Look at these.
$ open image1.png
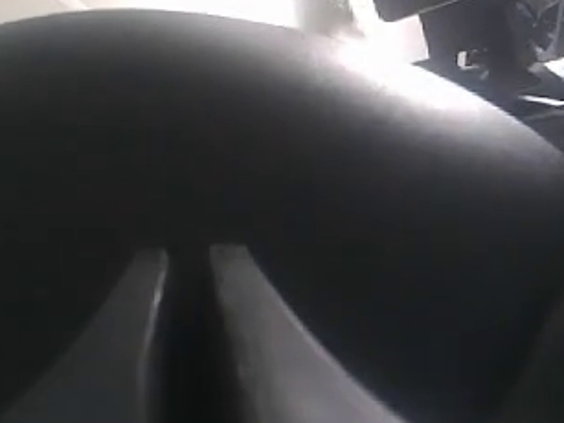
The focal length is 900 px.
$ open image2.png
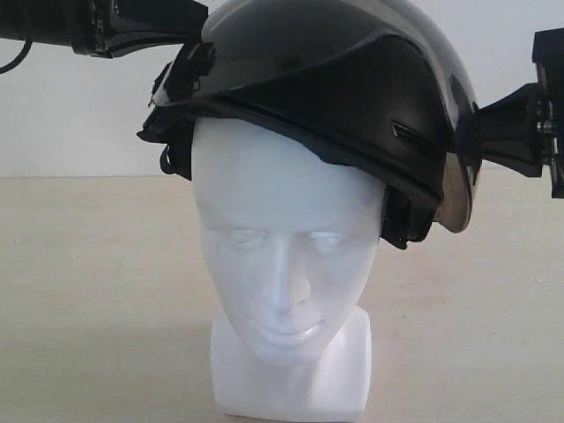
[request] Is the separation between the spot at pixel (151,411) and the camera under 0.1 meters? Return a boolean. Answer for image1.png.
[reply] True
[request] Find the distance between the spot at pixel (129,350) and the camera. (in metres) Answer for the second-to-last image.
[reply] 0.088
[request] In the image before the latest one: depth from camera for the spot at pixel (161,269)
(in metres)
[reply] 0.108
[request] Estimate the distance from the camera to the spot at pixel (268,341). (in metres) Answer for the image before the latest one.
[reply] 0.092
